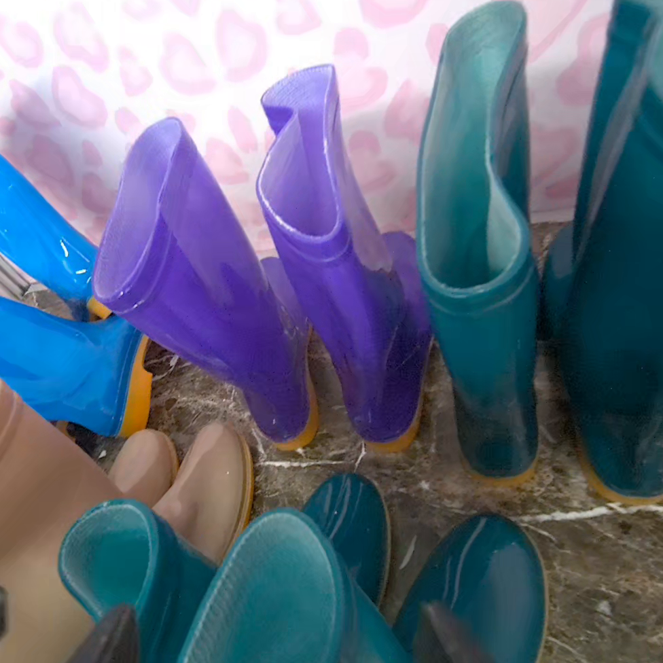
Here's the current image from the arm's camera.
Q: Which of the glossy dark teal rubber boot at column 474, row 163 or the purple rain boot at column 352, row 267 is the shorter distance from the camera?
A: Of the two, the glossy dark teal rubber boot at column 474, row 163 and the purple rain boot at column 352, row 267, the one nearest the camera is the glossy dark teal rubber boot.
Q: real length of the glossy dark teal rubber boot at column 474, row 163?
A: In the real world, the longest dimension of the glossy dark teal rubber boot at column 474, row 163 is about 29.0 cm.
